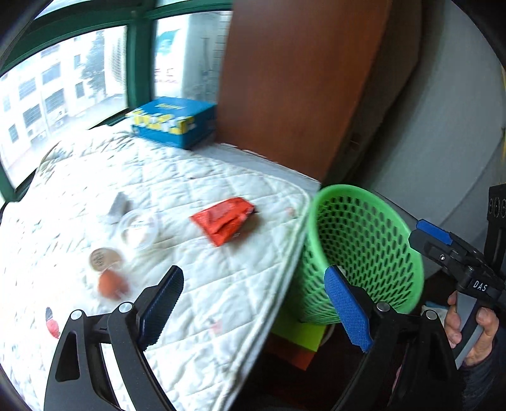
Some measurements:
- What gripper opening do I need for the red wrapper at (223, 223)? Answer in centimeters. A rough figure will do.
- roughly 8 centimeters
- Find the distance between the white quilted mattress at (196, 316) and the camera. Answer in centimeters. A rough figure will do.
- Somewhere near 22 centimeters.
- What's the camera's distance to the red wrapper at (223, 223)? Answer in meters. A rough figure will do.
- 0.29 meters, roughly.
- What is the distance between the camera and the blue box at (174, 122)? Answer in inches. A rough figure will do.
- Estimated at 15 inches.
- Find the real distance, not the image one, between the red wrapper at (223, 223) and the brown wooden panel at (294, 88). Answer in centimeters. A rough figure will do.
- Looks like 29 centimeters.
